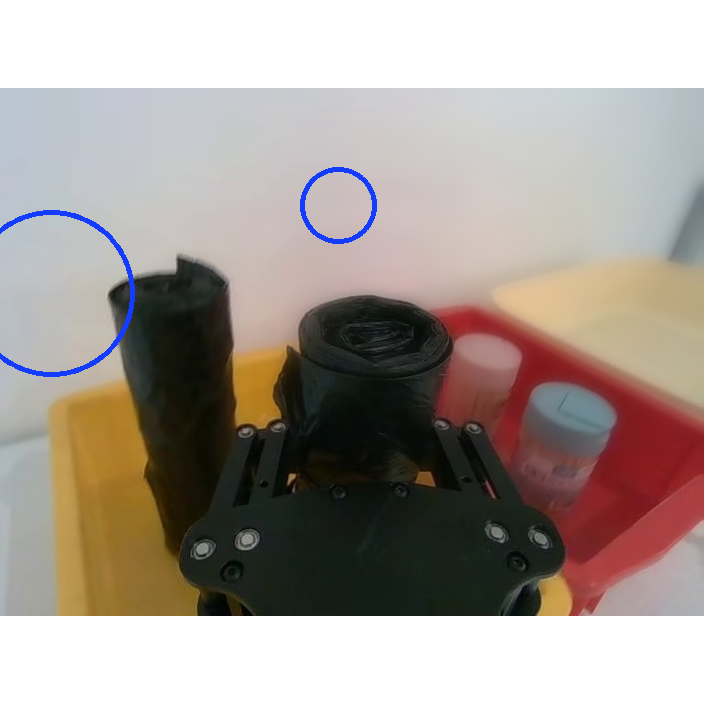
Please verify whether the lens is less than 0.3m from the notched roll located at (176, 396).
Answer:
yes
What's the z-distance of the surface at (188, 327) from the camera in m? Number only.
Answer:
0.173
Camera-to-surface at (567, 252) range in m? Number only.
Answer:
0.609
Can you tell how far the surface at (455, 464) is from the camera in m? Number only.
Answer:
0.140
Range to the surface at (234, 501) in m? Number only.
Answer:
0.124
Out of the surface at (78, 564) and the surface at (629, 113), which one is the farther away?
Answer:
surface at (629, 113)
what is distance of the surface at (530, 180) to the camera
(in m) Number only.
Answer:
0.503
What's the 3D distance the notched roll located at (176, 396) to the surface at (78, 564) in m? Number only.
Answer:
0.076
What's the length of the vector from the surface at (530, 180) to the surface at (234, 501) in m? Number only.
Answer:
0.513
